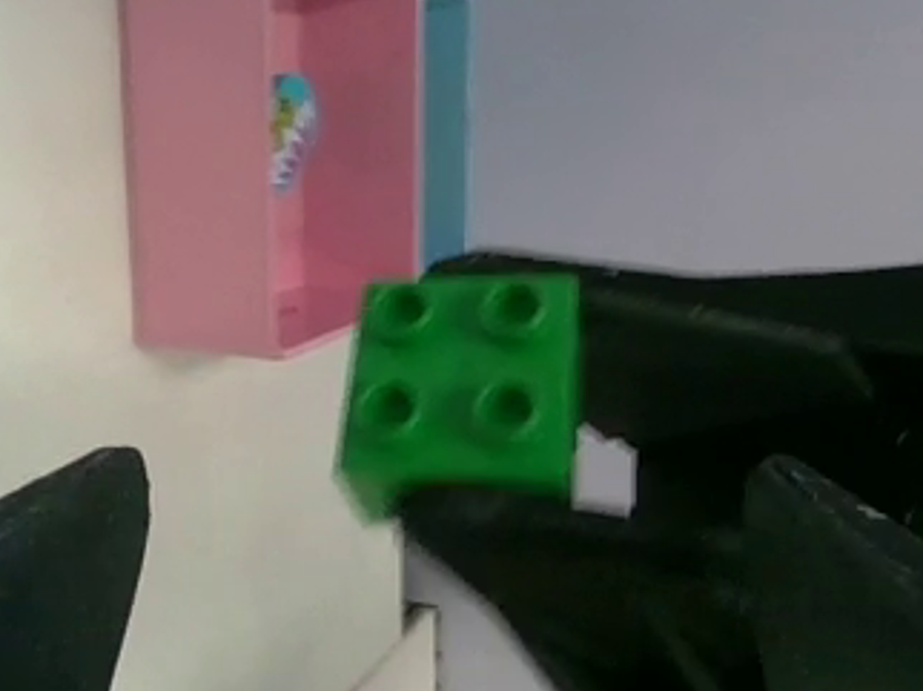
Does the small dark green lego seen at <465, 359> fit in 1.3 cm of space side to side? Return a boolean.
false
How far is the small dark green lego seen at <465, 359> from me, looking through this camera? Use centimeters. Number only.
15.4
